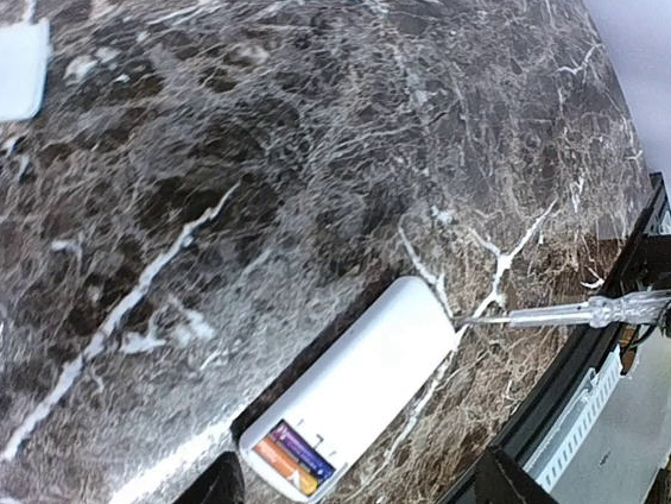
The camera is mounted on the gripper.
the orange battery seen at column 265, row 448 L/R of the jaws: Left
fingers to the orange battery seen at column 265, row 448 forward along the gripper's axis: 6 centimetres
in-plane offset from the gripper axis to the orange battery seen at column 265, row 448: 4 centimetres left and 7 centimetres down
